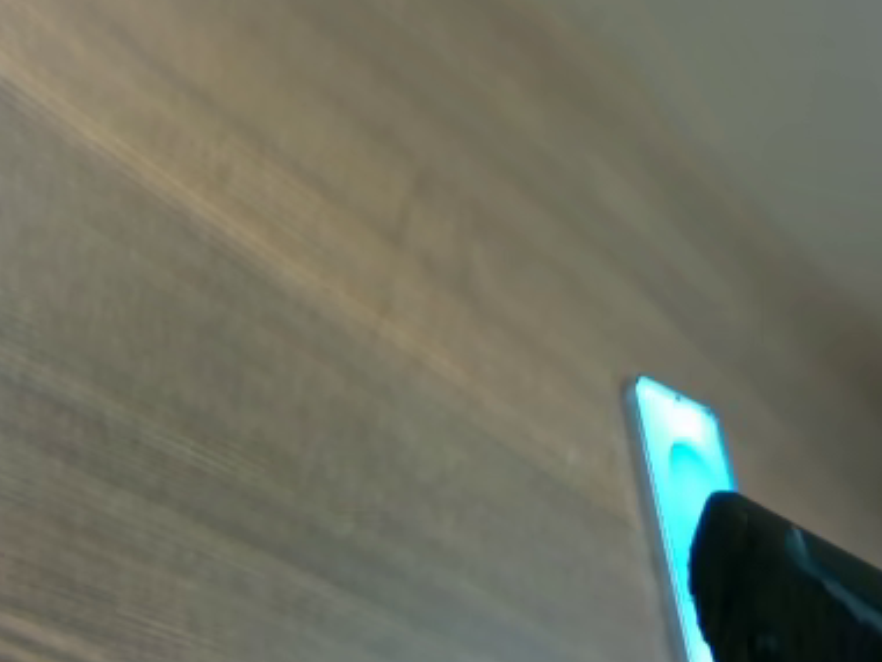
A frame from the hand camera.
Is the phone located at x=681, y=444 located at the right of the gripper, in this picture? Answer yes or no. Yes
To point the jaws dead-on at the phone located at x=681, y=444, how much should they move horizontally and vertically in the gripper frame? Move 0.160 m right and 0.160 m down.
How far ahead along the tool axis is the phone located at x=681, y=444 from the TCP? Still 0.208 m.
